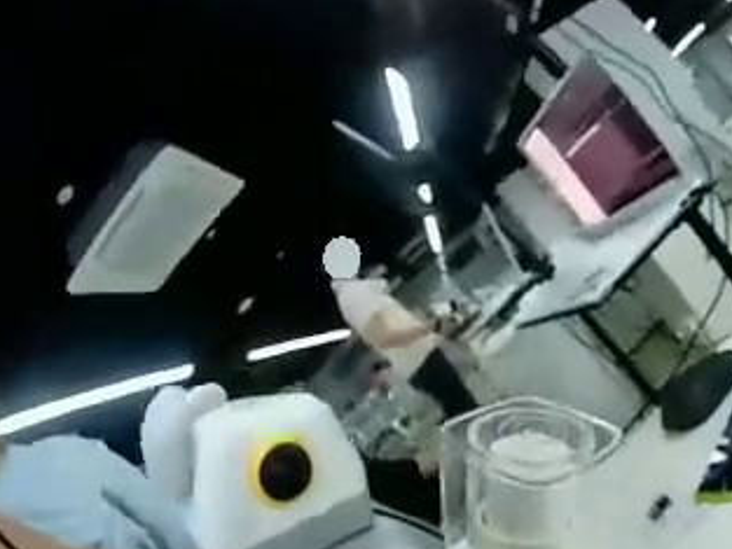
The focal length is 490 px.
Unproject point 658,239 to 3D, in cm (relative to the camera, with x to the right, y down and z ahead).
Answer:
(35.2, -5.8, 53.6)

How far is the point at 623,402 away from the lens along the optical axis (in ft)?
5.156

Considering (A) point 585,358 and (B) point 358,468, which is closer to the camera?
(B) point 358,468

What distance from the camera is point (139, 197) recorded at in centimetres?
229.8

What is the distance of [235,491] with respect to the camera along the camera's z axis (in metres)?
0.160

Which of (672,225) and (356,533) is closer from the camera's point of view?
(356,533)

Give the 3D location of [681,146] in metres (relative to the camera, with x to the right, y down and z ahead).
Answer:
(0.395, -0.195, 0.548)

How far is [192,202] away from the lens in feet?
8.757

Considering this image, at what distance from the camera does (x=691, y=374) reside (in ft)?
1.208

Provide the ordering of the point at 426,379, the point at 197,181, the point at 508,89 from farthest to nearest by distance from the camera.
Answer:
the point at 197,181, the point at 426,379, the point at 508,89

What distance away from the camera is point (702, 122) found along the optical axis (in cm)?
316.1

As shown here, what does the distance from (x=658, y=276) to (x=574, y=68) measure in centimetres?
139.2

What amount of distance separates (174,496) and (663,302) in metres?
2.045

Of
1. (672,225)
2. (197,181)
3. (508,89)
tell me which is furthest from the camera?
(197,181)

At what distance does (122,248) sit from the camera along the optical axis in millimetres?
2480

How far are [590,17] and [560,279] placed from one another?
165.43 inches

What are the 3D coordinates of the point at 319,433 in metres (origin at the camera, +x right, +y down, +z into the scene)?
(-0.019, 0.058, 0.178)

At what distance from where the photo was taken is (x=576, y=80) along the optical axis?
0.645 m

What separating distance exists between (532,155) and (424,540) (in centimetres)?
83.1

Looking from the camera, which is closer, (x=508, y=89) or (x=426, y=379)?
(x=508, y=89)

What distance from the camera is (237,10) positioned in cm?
214.2

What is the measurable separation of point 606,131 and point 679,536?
58.7cm
